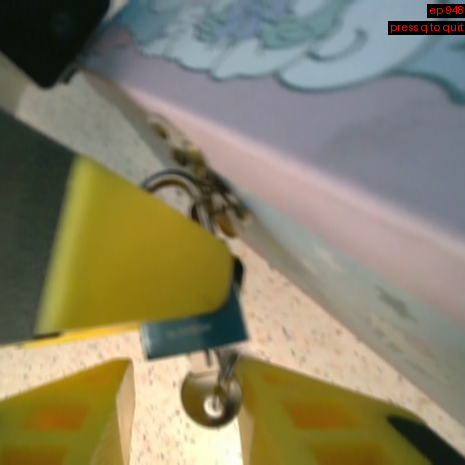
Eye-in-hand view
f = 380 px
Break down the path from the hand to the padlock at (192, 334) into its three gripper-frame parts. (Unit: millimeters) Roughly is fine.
2 to the right / 15 up / 2 back
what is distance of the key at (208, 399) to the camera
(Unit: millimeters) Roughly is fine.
86
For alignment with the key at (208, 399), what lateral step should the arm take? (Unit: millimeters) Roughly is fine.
5 to the right
